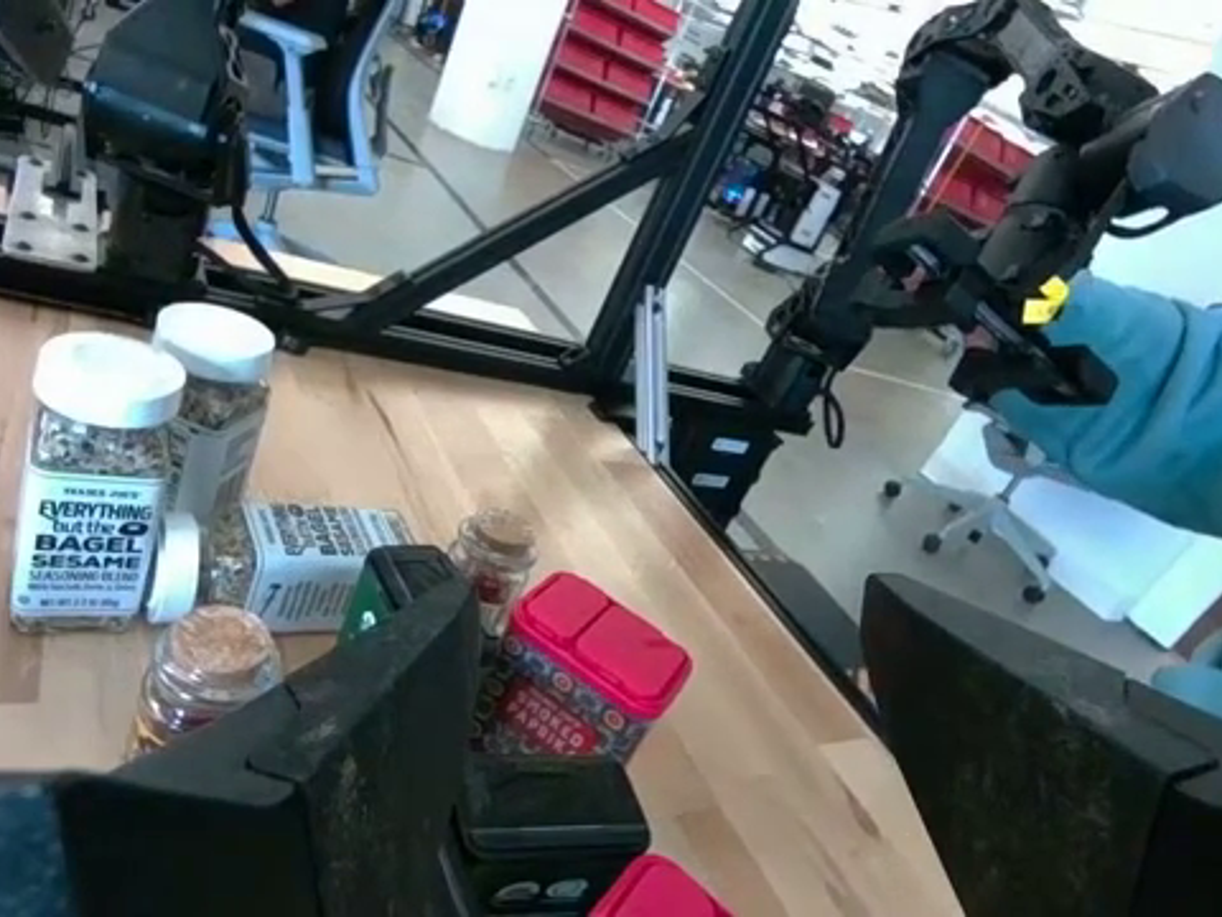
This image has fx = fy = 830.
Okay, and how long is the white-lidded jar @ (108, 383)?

111 mm

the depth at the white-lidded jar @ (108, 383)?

272 mm

